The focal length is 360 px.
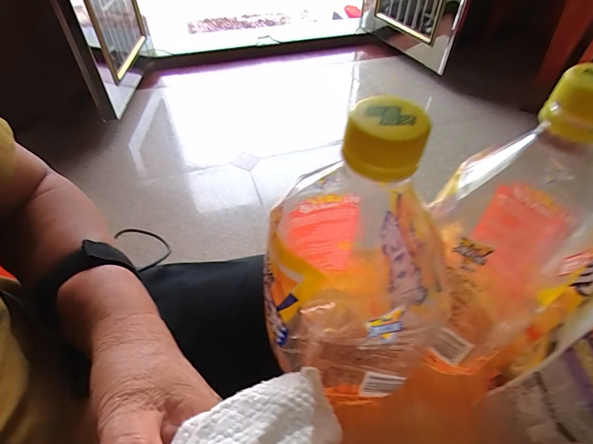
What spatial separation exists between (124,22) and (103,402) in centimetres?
172.2

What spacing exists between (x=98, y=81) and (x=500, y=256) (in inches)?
53.91

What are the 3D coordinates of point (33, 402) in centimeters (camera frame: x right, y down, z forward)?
(-16.6, 11.4, 22.8)

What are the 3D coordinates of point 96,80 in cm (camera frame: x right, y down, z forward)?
(-68.3, -48.6, 123.1)

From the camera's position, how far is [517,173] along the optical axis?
234 millimetres

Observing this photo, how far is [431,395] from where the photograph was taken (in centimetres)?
25.9

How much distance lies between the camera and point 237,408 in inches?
6.26

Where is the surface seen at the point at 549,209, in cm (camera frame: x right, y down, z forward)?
(16.4, -0.8, 23.5)

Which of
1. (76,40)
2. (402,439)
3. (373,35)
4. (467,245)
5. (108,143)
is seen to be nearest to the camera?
(467,245)

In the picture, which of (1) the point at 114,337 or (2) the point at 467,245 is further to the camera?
(1) the point at 114,337

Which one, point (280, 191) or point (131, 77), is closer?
point (280, 191)

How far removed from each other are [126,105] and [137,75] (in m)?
0.28

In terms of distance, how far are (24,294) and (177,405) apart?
16.5cm

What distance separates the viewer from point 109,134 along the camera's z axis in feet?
4.61

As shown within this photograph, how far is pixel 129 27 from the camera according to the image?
59.84 inches

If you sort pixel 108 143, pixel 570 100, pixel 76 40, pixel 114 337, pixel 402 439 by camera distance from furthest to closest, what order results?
pixel 108 143, pixel 76 40, pixel 402 439, pixel 114 337, pixel 570 100

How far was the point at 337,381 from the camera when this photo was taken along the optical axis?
0.21 meters

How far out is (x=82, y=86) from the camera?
1220 millimetres

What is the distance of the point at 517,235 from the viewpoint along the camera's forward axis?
26.2cm

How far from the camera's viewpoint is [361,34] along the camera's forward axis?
2024 millimetres

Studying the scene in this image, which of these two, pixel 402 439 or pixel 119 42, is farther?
pixel 119 42

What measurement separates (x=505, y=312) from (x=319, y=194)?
20.4 cm

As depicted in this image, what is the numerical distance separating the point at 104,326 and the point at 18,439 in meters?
0.08
